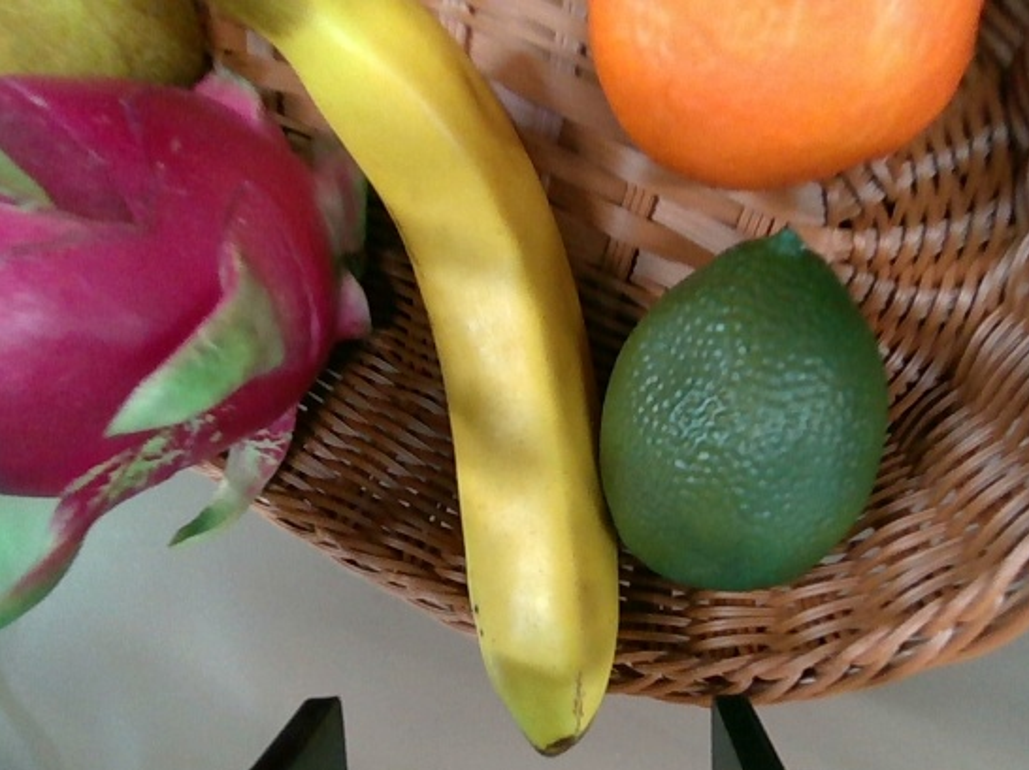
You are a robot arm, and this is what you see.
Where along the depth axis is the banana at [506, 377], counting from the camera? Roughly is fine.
18 cm
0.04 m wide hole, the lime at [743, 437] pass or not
No
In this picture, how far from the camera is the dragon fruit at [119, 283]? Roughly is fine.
14 cm
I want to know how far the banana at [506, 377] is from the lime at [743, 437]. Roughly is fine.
6 cm
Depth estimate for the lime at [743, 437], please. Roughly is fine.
15 cm
